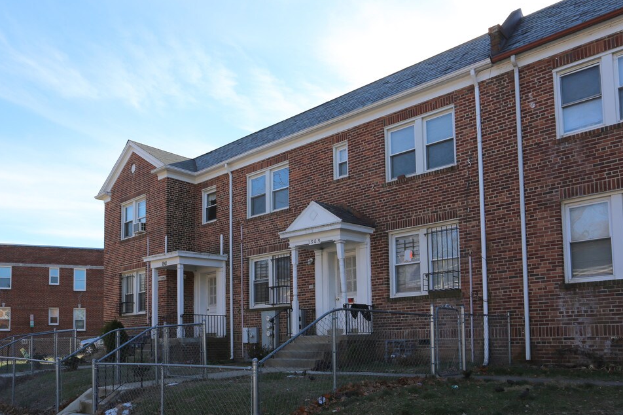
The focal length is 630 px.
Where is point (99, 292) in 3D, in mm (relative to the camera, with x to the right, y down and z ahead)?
(-15793, 6355, 47130)

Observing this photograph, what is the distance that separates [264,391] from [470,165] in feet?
23.3

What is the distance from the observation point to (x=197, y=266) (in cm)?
2067

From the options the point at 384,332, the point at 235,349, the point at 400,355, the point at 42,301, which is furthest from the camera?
the point at 42,301

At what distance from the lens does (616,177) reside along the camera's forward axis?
1130cm

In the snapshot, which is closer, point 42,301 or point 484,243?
point 484,243

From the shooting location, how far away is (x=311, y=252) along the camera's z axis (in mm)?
17077

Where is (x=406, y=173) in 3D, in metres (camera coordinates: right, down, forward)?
(2.29, -0.83, 15.23)

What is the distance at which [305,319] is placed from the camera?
1672 centimetres

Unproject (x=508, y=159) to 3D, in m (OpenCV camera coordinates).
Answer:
(4.04, -0.99, 12.98)

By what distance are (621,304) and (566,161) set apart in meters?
2.84

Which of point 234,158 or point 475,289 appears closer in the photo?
point 475,289

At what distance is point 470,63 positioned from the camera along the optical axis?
14.2m

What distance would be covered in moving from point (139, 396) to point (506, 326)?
702cm

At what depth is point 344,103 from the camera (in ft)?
59.6

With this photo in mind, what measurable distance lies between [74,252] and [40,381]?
112 feet

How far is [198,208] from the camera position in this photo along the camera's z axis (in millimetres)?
21935

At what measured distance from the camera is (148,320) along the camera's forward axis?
2136cm

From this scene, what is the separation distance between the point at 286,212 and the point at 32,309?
32.7 meters

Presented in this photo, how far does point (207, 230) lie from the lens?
21.2 meters

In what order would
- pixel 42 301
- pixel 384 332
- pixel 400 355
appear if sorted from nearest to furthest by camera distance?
pixel 400 355
pixel 384 332
pixel 42 301

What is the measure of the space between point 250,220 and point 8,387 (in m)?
7.94

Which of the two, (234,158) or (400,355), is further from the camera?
(234,158)
